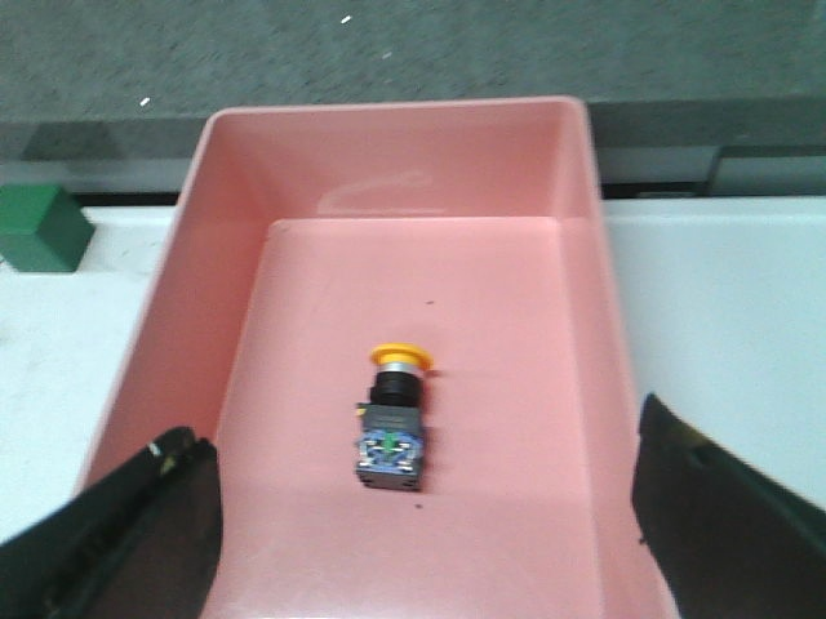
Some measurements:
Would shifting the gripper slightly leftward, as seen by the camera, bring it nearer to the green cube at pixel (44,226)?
yes

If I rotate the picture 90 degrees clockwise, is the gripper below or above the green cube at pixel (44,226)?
below

